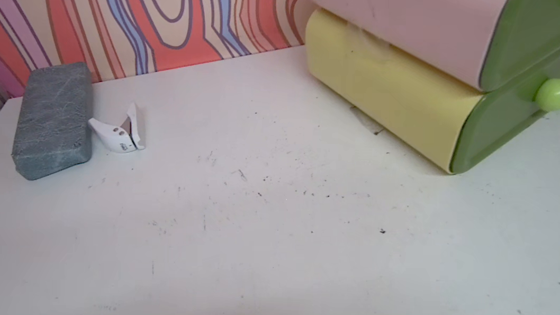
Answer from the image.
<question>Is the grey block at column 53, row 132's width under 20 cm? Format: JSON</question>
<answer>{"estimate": true}</answer>
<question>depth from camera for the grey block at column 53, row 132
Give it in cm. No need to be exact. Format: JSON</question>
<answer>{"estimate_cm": 36}</answer>
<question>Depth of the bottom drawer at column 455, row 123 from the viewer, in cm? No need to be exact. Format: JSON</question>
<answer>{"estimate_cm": 25}</answer>
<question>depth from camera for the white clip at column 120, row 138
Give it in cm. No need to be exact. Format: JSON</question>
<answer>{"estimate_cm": 35}</answer>
